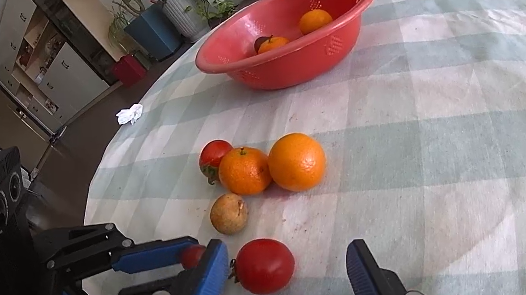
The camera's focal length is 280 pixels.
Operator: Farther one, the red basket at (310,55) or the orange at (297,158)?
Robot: The red basket
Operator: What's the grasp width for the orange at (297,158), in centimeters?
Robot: 3.5 cm
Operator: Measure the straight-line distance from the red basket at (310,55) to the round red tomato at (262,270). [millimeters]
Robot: 163 mm
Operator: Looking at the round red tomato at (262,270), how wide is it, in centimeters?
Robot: 3.2 cm
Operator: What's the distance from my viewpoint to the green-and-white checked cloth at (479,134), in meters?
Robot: 0.141 m
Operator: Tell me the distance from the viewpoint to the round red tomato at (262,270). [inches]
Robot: 5.4 in
